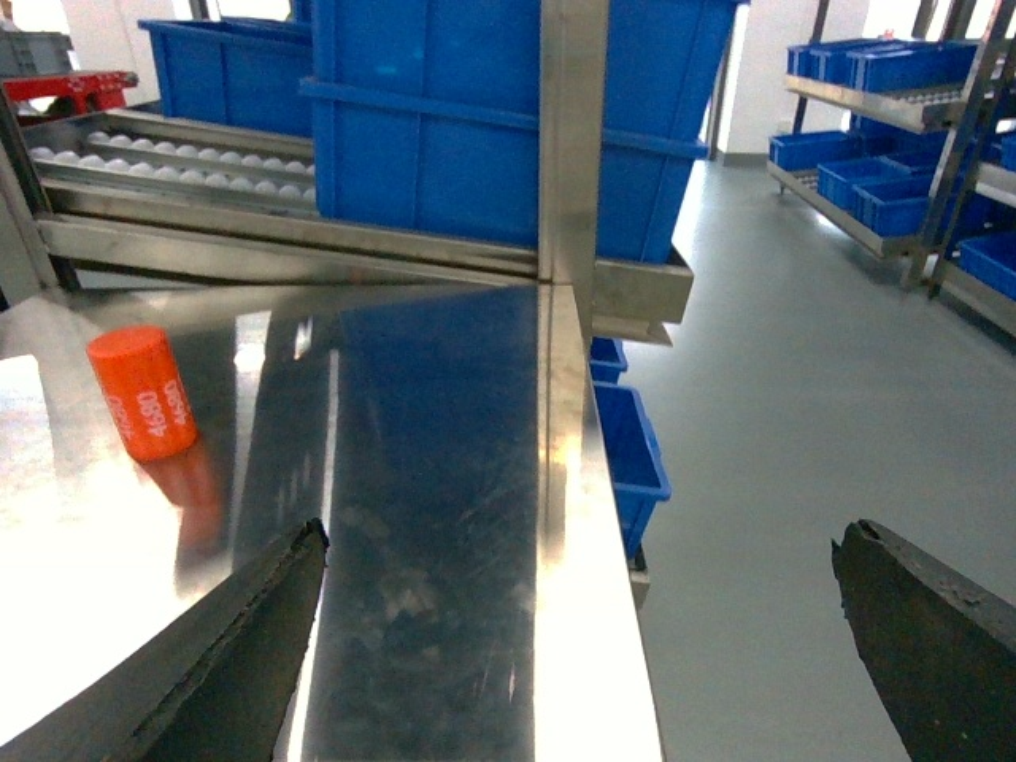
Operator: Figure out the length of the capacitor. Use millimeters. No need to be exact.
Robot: roughly 94 mm
